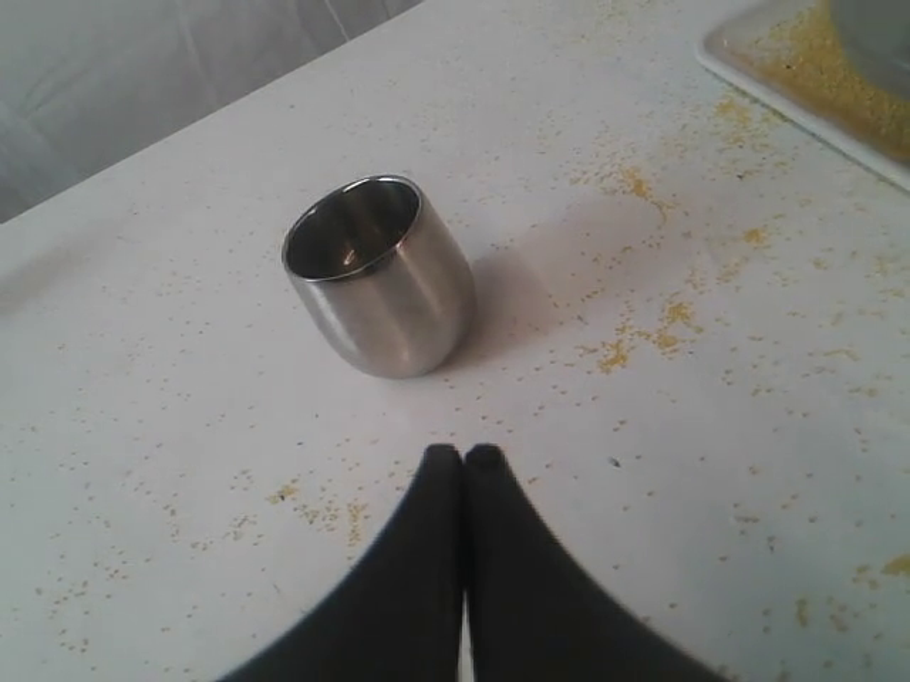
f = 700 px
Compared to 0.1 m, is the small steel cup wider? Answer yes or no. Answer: no
